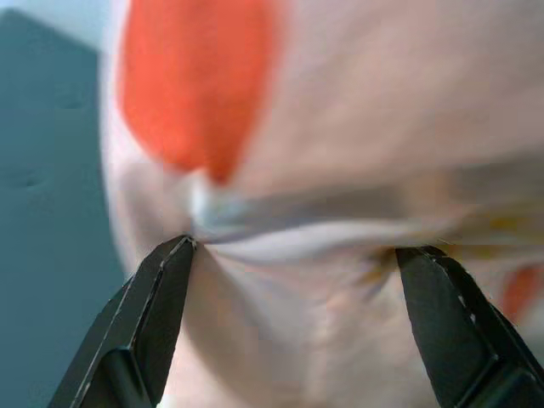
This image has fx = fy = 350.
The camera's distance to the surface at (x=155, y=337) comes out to 7.2cm.
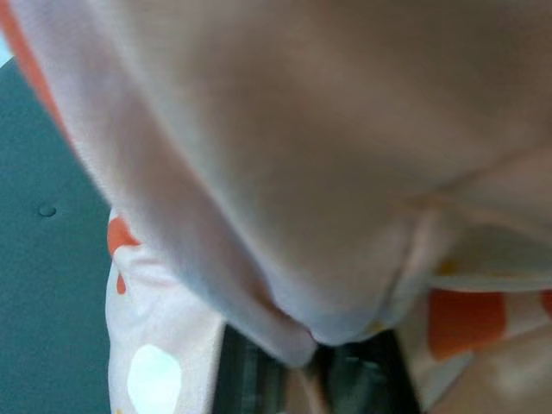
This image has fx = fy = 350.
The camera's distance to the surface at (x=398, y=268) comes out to 6.5cm.
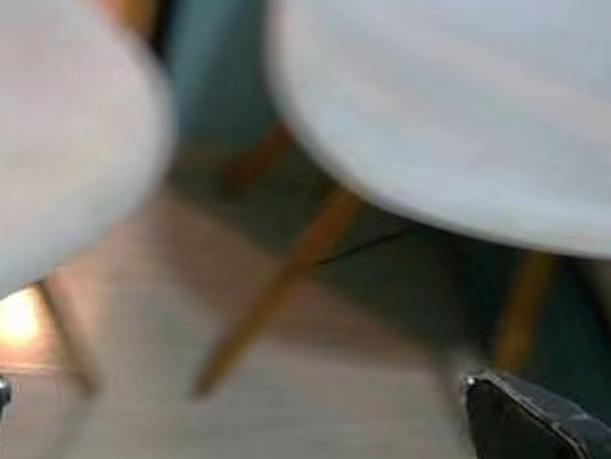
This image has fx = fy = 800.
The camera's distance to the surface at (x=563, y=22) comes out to 87.3cm.
